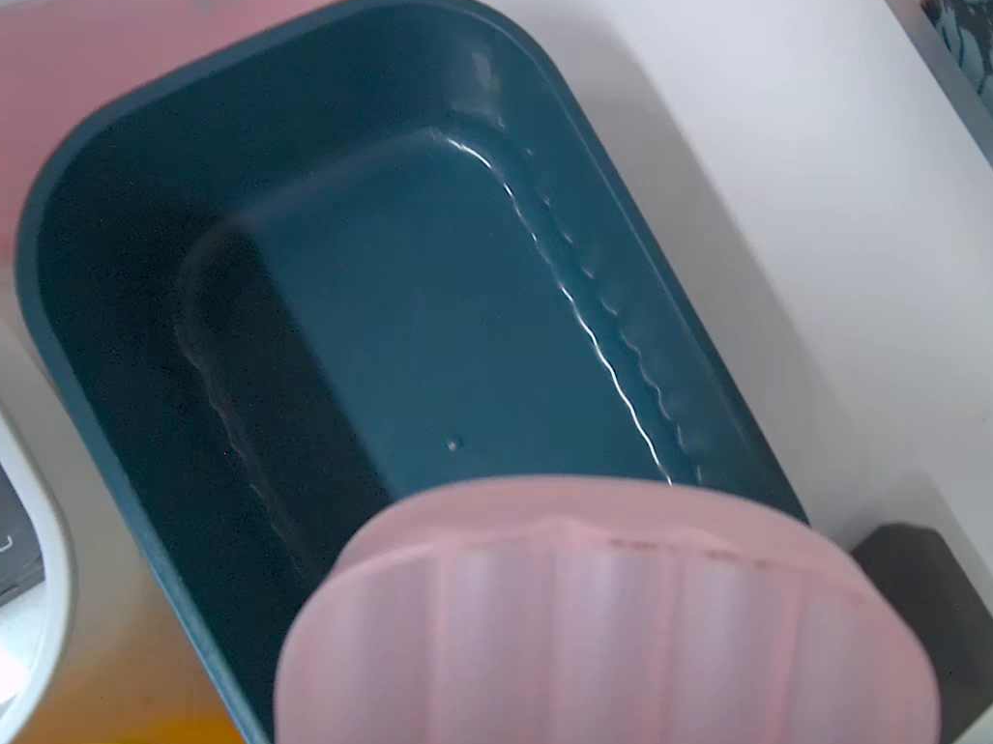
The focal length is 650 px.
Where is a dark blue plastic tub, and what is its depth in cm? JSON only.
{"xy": [351, 300], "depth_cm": 24.4}
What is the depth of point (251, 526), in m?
0.22
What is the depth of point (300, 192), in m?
0.24
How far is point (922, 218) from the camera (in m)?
0.30
